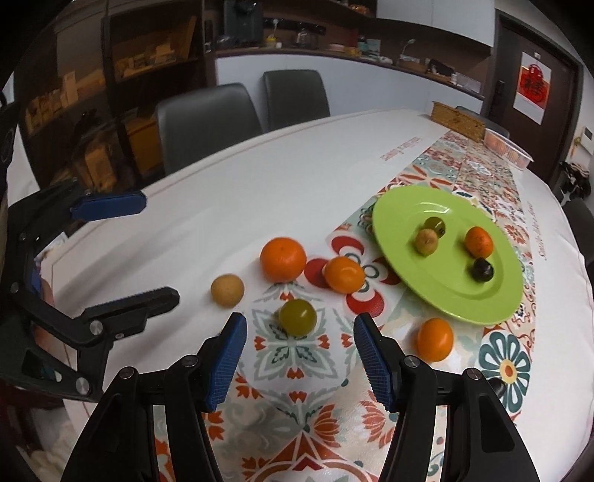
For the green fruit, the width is 2.8 cm.
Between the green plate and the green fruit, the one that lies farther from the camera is the green plate.
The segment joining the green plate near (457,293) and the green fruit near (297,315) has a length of 16.2 cm.
